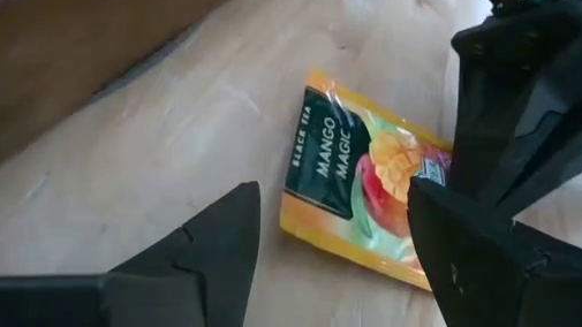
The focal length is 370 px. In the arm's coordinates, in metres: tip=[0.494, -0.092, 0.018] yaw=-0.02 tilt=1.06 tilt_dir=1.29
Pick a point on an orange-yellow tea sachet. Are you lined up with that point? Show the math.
Orange-yellow tea sachet: pixel (357, 183)
Where the gripper would land if lowered straight down: (308, 209)
Error right in the image ≈ 0.019 m
Error up in the image ≈ 0.013 m
Image right, in the arm's axes = (cos(yaw), sin(yaw)) = (cos(-0.02), sin(-0.02)) = (1.000, -0.020)
Image up, in the arm's axes = (-sin(yaw), cos(yaw)) = (0.020, 1.000)
Move = error right * image right + error up * image up = 0.019 * (1.000, -0.020) + 0.013 * (0.020, 1.000) = (0.019, 0.013) m
Goal = tip + move = (0.494, -0.092) + (0.019, 0.013) = (0.513, -0.079) m
Length of the move = sqrt(0.019^2 + 0.013^2) = 0.023 m
Lined up (within 0.02 m)? 0.023 >= 0.02, so no
